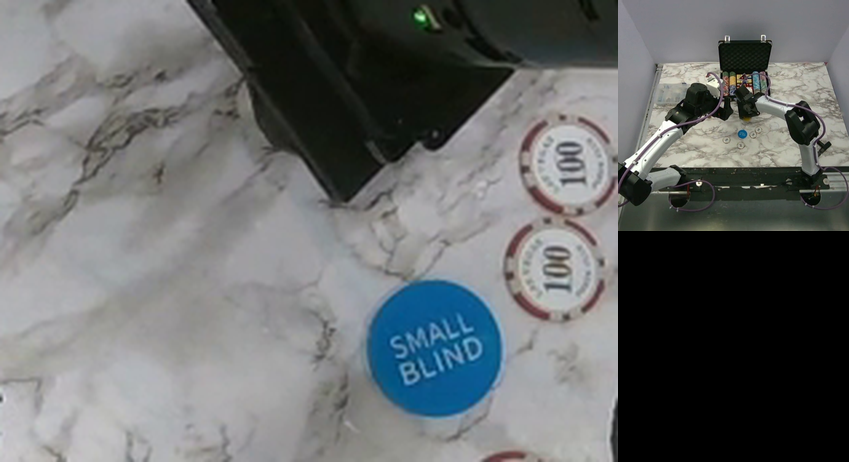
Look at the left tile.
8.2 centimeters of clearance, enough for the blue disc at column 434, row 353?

yes

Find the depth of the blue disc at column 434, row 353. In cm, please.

38.3 centimeters

